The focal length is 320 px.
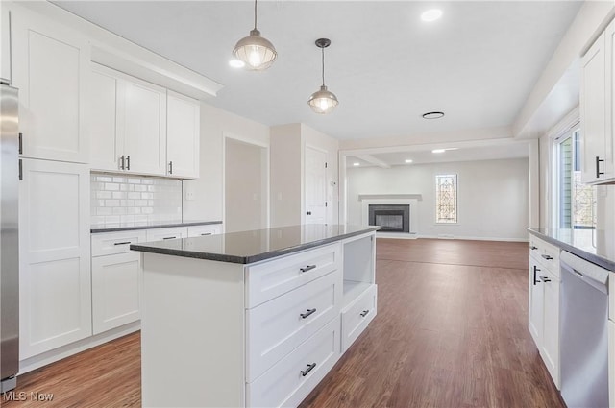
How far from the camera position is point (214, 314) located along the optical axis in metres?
1.33

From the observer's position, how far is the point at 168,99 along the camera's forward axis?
129 inches

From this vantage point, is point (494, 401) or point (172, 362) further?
point (494, 401)

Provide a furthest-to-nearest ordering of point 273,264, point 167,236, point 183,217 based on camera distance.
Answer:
point 183,217
point 167,236
point 273,264

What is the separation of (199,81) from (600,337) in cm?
356

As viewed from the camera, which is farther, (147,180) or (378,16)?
(147,180)

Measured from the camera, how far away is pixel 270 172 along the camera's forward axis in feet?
17.7

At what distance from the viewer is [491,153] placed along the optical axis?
26.7 ft

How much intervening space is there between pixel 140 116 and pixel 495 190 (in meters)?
9.45

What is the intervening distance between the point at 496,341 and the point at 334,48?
108 inches

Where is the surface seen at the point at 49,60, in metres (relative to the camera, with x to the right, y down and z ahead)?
(-1.75, -0.97, 2.15)

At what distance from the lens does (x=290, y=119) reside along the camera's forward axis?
4.98 meters

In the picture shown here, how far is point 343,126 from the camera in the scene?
17.5 ft

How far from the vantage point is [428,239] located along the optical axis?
9.73 metres

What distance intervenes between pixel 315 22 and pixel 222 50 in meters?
0.91

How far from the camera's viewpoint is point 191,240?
65.2 inches

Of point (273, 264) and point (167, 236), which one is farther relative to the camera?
point (167, 236)

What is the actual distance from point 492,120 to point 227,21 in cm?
427

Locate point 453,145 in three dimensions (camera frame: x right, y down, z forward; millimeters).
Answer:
(2537, -1022, 5539)

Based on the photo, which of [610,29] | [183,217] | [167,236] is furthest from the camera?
[183,217]

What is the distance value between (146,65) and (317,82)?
166 centimetres

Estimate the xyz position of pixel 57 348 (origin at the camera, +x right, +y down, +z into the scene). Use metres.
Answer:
(-1.74, 1.01, 2.20)

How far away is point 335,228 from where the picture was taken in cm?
241
